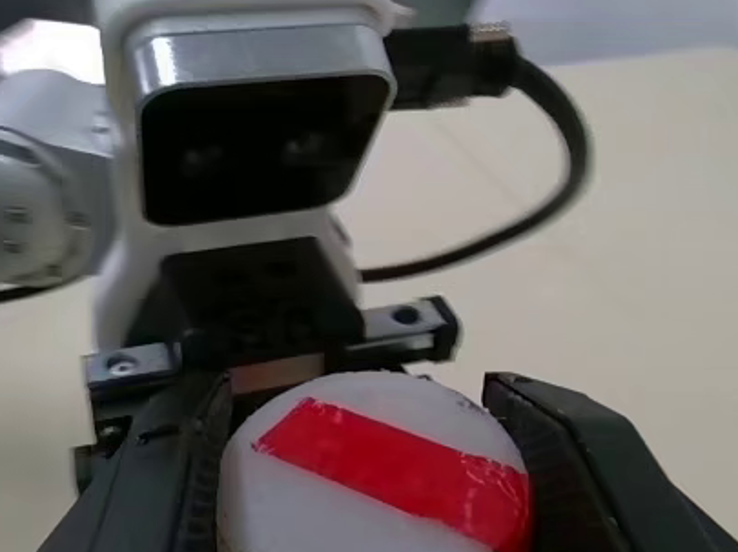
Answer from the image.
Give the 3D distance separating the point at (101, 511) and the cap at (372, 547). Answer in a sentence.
The Euclidean distance from the point at (101, 511) to the cap at (372, 547) measures 28 mm.
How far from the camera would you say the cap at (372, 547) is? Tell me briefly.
The camera depth at the cap at (372, 547) is 74 mm.
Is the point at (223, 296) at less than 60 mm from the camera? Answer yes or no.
no
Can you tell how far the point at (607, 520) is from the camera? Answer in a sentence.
The distance between the lens and the point at (607, 520) is 67 mm.
